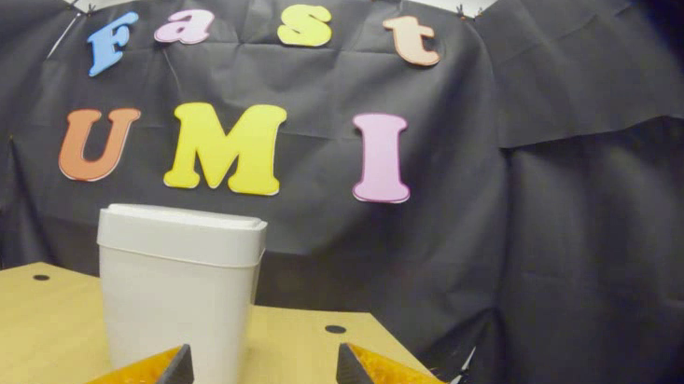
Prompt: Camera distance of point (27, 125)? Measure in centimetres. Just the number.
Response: 60.4

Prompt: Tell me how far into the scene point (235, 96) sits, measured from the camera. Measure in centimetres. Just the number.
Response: 83.9

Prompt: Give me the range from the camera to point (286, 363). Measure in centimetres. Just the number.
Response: 46.4

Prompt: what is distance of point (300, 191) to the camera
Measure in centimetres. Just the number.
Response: 83.2

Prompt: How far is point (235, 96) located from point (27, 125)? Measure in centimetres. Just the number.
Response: 83.9

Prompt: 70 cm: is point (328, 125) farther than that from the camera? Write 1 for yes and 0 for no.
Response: 1

